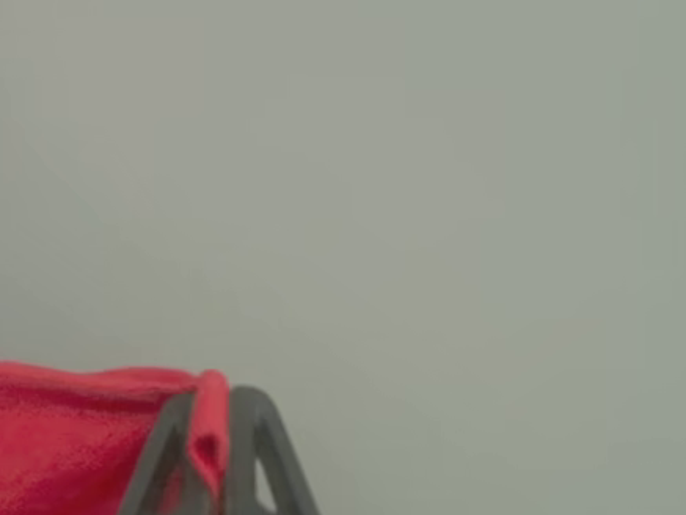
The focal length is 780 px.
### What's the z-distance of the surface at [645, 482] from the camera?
about 58 cm

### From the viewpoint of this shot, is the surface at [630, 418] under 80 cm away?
yes

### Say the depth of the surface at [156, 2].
about 43 cm

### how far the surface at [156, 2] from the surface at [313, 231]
about 16 cm

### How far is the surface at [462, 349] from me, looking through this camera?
about 53 cm

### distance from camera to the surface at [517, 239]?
about 49 cm

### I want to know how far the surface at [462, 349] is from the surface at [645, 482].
about 18 cm

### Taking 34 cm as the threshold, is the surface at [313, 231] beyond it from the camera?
yes

